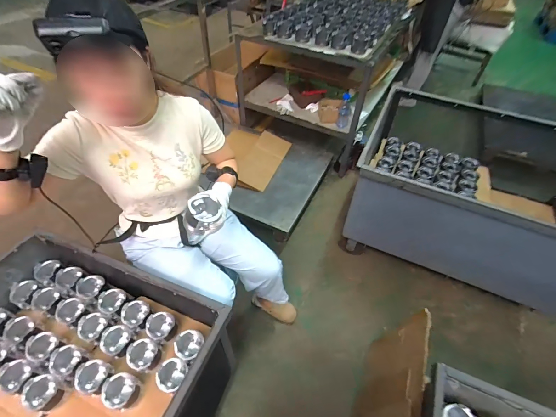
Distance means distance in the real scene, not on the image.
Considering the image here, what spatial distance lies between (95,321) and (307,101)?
1.695 m

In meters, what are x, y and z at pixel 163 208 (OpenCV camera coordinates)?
(-0.360, -0.001, 0.923)

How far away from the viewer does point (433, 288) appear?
161.7 centimetres

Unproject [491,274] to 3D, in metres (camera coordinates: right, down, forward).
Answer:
(1.069, 0.332, 1.469)

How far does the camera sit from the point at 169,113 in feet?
2.541

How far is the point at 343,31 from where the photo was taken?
5.079ft

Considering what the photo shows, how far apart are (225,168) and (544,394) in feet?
5.707

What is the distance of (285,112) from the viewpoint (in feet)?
6.363

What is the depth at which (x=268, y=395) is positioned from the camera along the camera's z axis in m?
1.251

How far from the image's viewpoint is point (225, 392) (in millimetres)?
1097

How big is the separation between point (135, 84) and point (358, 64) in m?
1.196

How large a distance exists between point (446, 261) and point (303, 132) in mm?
1552

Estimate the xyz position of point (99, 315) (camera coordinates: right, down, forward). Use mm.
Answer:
(-557, 334, 915)

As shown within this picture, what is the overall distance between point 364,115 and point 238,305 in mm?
1434

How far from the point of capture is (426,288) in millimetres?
1643

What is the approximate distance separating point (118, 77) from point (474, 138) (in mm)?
2308

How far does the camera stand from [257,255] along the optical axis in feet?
3.732

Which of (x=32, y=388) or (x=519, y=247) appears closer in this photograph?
(x=32, y=388)

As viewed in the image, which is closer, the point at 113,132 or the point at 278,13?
the point at 113,132

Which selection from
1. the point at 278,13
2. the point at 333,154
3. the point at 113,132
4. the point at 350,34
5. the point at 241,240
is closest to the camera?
the point at 113,132

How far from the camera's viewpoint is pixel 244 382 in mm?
1261

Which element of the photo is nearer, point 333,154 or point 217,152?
point 217,152

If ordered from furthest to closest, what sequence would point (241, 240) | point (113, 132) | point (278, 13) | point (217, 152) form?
1. point (278, 13)
2. point (241, 240)
3. point (217, 152)
4. point (113, 132)
